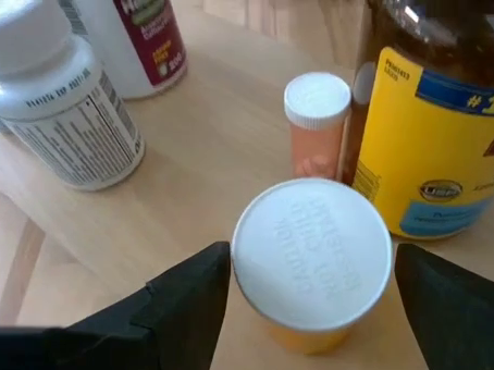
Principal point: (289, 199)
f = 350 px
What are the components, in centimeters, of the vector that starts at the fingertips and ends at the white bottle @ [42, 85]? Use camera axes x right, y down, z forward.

(-12.4, -7.1, 5.1)

